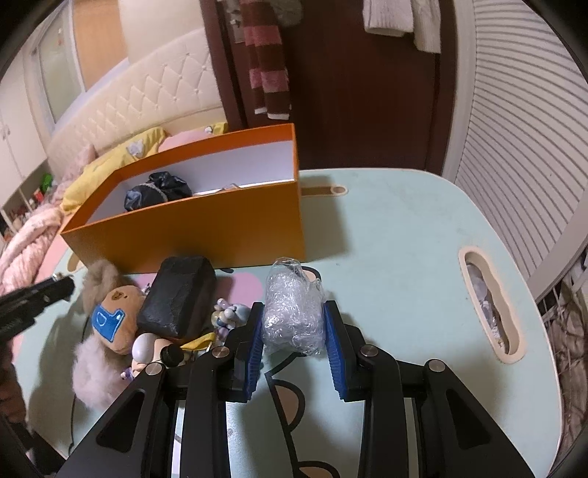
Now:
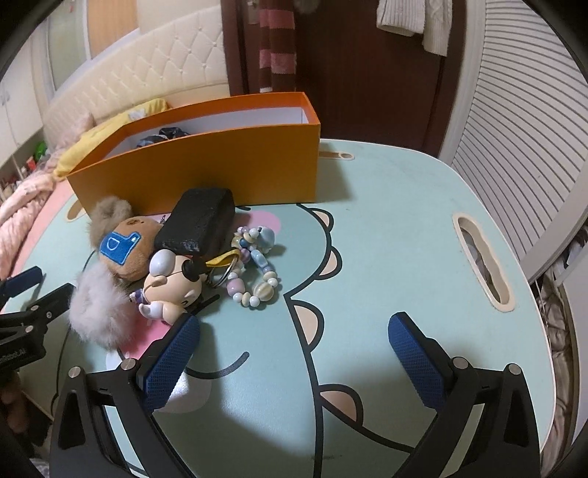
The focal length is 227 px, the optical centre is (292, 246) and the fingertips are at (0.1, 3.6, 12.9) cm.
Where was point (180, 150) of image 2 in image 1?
[160, 215]
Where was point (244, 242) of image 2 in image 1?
[220, 322]
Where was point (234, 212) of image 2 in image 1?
[215, 278]
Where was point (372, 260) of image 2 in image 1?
[367, 321]
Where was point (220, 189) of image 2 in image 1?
[197, 258]
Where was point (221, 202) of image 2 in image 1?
[196, 277]
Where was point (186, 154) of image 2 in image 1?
[167, 219]
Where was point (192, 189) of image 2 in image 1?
[170, 257]
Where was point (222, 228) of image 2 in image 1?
[203, 299]
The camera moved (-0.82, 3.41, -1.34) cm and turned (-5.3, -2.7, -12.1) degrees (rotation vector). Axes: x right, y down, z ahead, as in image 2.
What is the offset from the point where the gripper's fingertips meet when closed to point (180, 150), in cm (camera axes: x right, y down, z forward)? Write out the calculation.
Same point in image 1: (160, 215)
Lens distortion: too large to triangulate
Estimated depth ~ 14.2 cm
Right of the camera ~ -8.4 cm
Down from the camera ~ -7.2 cm
From the fingertips = (right, down, depth) - fingertips = (-8.4, -7.2, 14.2) - (0.1, 3.6, 12.9) = (-8.5, -10.8, 1.3) cm
If I closed now, would that point be between the fingertips? no
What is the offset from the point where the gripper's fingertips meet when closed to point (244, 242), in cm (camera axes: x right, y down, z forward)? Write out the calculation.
Same point in image 1: (220, 322)
Lens distortion: too large to triangulate
Estimated depth ~ 14.2 cm
Right of the camera = (x - centre x) * depth / focal length = (244 - 292) * 14.2 / 227 = -3.0 cm
Down from the camera = (y - centre y) * depth / focal length = (242 - 246) * 14.2 / 227 = -0.3 cm
From the fingertips = (right, down, depth) - fingertips = (-3.0, -0.3, 14.2) - (0.1, 3.6, 12.9) = (-3.1, -3.9, 1.3) cm
If I closed now, would that point be between the fingertips? no
